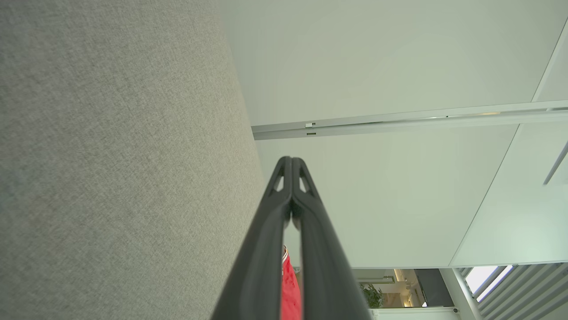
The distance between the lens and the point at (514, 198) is 903 millimeters.
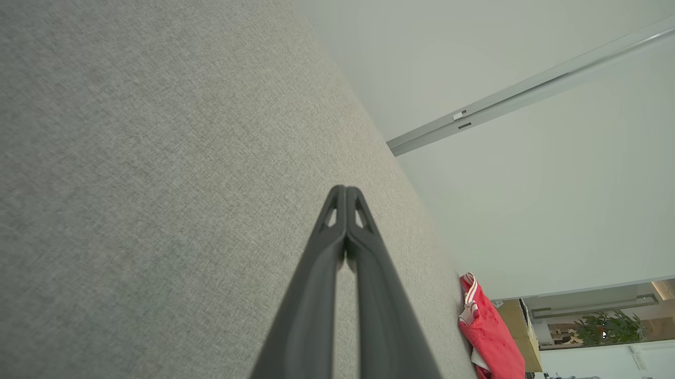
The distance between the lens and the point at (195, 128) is 158 millimeters.
